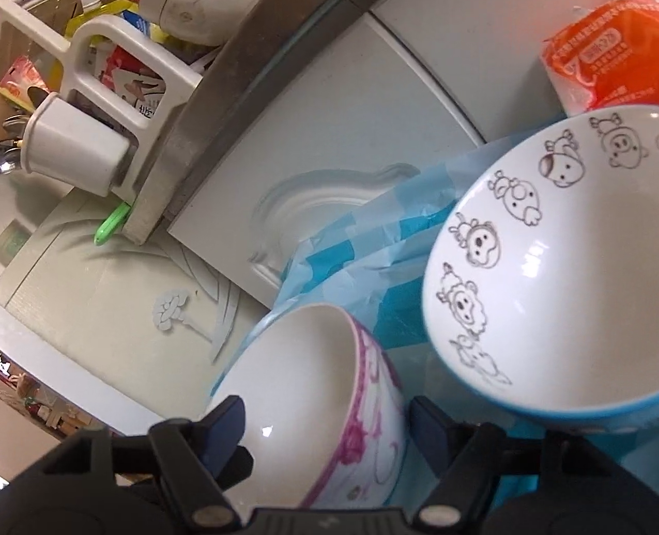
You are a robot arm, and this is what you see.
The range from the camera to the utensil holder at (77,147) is 34.3 cm.
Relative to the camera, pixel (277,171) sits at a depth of 35.5 cm.
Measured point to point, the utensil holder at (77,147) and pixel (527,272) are 43.0 cm apart.
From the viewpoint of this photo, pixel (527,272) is 14.5 cm away.
